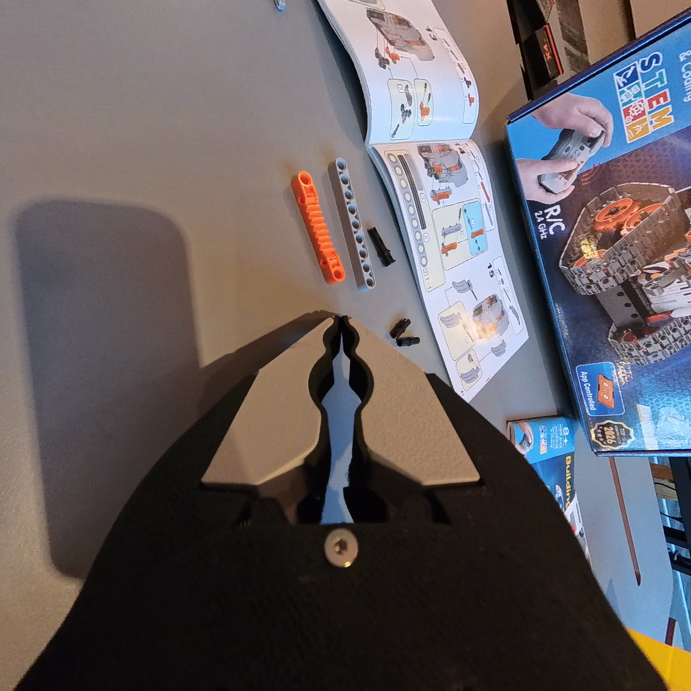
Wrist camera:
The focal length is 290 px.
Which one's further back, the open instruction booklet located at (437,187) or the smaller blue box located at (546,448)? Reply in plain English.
The smaller blue box, it's more distant.
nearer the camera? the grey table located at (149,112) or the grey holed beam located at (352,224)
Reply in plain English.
The closer one is the grey table.
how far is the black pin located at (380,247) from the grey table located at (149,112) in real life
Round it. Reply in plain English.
0.12 m
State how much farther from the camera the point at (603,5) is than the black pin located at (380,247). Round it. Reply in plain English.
It's 3.41 m farther away.
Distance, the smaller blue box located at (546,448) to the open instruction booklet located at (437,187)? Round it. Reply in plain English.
I'd say 0.25 m.
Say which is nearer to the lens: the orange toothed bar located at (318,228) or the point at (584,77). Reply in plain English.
Going with the orange toothed bar located at (318,228).
